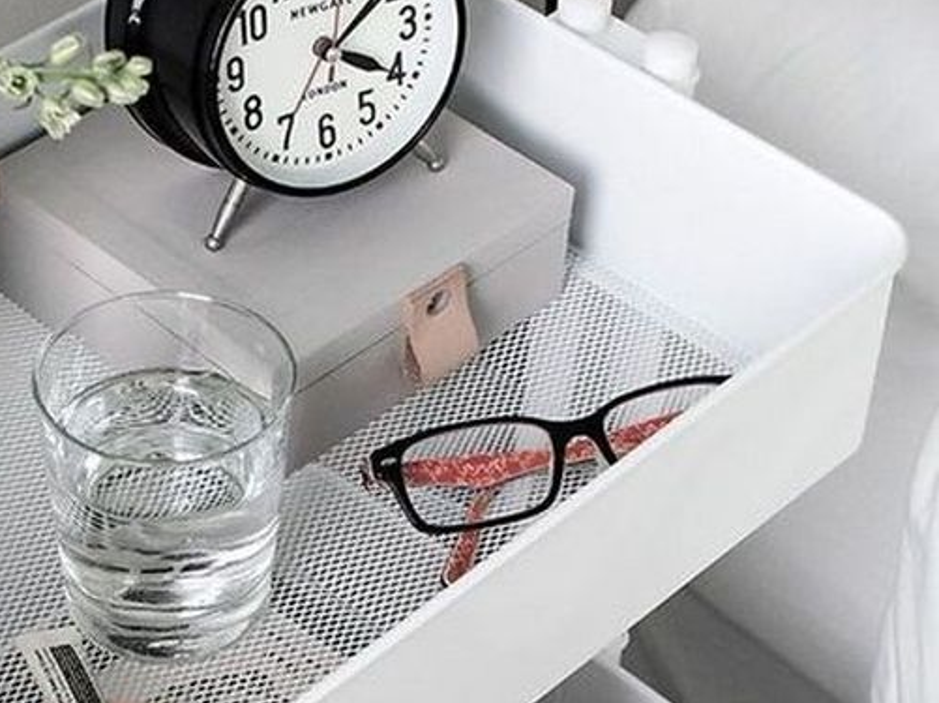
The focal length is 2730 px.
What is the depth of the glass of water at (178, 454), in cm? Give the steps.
Edges: (163, 292), (163, 659)
Physical size ≈ 11.4 cm
Size in the image = 659 - 292 = 367 px
Distance = focal length × physical size / size in the image = 2730 × 11.4 / 367 = 84.8 cm
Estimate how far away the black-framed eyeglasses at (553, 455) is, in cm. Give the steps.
Edges: (369, 455), (725, 382)
Physical size ≈ 12.1 cm
Size in the image = √((725 - 369)² + (455 - 382)²) = 363 px
Distance = focal length × physical size / size in the image = 2730 × 12.1 / 363 = 91.0 cm
